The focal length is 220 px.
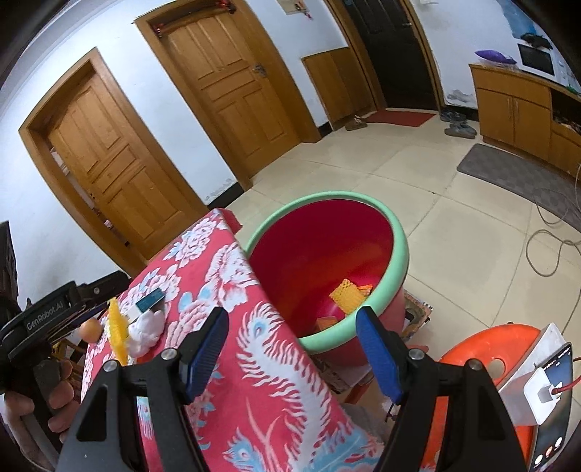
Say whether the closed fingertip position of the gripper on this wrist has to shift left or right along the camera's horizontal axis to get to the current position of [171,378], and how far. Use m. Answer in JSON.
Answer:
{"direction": "left", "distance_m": 0.044}

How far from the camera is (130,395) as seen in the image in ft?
0.186

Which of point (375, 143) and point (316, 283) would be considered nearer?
point (316, 283)

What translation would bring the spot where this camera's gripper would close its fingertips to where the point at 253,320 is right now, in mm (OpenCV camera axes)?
(-41, 35, 96)

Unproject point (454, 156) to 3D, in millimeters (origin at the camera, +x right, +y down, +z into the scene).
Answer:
(1045, -615, 1052)

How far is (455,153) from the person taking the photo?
1.064 m

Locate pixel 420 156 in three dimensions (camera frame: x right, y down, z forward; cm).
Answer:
(85.7, -63.7, 119.9)

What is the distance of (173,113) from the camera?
131.5cm

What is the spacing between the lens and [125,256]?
63.70 inches

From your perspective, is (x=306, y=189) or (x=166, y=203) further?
(x=166, y=203)

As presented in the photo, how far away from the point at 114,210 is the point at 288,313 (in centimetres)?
212.8

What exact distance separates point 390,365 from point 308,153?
6.966 feet

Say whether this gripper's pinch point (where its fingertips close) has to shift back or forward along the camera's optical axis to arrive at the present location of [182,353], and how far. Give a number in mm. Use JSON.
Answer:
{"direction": "back", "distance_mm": 55}

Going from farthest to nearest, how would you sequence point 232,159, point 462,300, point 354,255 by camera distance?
point 232,159
point 462,300
point 354,255

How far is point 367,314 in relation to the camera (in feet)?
0.338

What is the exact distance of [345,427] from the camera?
11.9 centimetres

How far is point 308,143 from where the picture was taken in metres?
2.148

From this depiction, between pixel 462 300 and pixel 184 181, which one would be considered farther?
pixel 184 181

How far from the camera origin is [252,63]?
158.0 centimetres

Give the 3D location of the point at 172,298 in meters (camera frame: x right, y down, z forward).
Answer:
(-0.195, 0.076, 0.324)

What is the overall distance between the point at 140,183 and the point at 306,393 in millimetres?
2139

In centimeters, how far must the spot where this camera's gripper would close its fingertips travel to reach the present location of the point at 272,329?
8.9

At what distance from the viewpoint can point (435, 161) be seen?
1098mm

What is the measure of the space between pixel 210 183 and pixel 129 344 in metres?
1.757

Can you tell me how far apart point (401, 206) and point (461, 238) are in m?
0.358

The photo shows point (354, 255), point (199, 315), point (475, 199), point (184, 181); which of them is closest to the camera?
point (199, 315)

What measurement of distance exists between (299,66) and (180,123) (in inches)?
49.26
